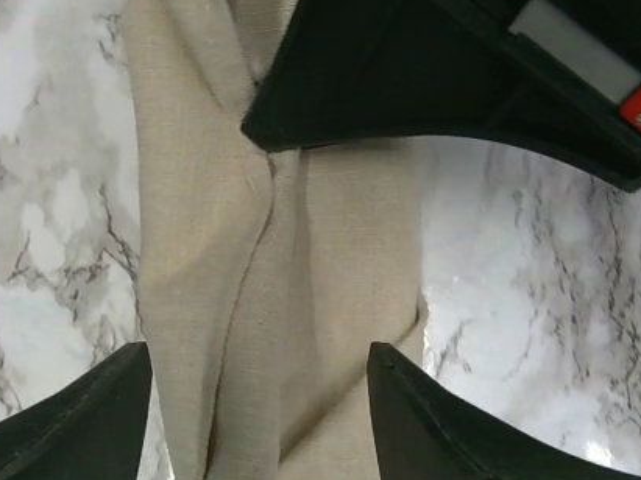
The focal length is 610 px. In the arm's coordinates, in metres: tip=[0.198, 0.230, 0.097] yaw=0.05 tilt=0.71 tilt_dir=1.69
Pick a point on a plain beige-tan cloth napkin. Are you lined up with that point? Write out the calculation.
Plain beige-tan cloth napkin: at (279, 267)
Where the gripper would land if lowered straight down: (277, 298)
Error right in the image ≈ 0.001 m
Error up in the image ≈ 0.011 m
Image right, in the arm's axes = (cos(yaw), sin(yaw)) = (cos(0.05), sin(0.05)) = (0.999, 0.050)
Image up, in the arm's axes = (-sin(yaw), cos(yaw)) = (-0.050, 0.999)
Move = error right × image right + error up × image up = 0.001 × (0.999, 0.050) + 0.011 × (-0.050, 0.999) = (0.000, 0.011) m
New position = tip + move = (0.198, 0.230) + (0.000, 0.011) = (0.198, 0.241) m
Distance to move = √(0.000² + 0.011²) = 0.011 m
Lined up (within 0.02 m)? 0.011 < 0.02, so yes
